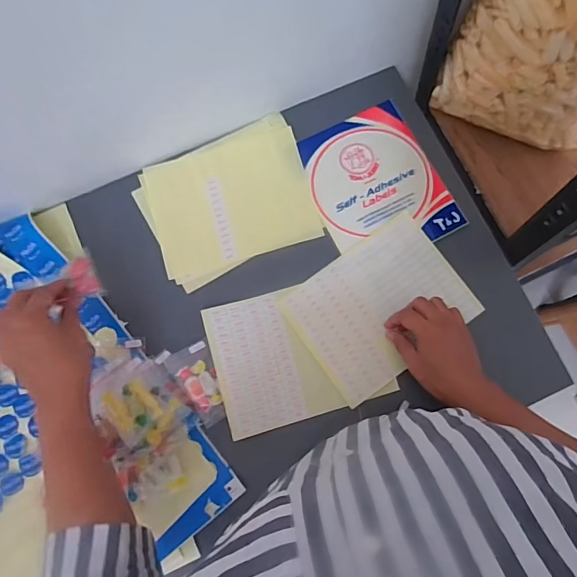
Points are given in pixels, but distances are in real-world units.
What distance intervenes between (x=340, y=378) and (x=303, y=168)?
28.3 centimetres

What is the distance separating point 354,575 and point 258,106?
569 millimetres

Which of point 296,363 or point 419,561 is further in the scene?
point 296,363

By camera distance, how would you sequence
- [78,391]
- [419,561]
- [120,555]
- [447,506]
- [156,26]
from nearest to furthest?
[419,561] → [447,506] → [120,555] → [78,391] → [156,26]

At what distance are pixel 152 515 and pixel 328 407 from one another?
0.231 metres

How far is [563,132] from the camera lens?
1.731ft

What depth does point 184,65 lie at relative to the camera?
586 mm

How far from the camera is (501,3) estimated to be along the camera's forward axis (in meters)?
0.427

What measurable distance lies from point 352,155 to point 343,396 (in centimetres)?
31.9

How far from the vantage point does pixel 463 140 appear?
0.585 m

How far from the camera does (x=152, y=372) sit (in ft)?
1.698

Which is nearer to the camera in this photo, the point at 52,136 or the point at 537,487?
the point at 537,487

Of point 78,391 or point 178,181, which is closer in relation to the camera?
point 78,391

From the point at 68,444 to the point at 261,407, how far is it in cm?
20.0

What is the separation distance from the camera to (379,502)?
0.237 metres

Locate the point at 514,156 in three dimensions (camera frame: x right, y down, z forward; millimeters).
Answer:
(326, -187, 581)

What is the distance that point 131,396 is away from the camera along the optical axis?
487 mm

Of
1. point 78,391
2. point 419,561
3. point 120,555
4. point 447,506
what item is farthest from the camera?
point 78,391

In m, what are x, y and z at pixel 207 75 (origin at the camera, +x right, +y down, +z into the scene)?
(-0.101, -0.276, 0.592)

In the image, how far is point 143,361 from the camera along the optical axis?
1.701 ft

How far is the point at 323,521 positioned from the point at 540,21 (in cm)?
48.9

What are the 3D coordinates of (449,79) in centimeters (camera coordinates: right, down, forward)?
(21.0, -26.6, 53.9)

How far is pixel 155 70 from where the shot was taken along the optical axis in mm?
586
